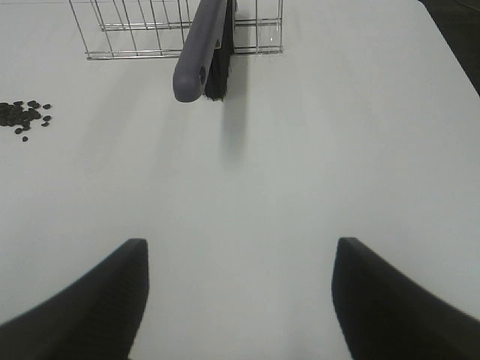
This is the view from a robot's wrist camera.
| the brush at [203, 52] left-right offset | 2.9 centimeters to the left |
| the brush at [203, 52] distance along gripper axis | 27.5 centimeters |
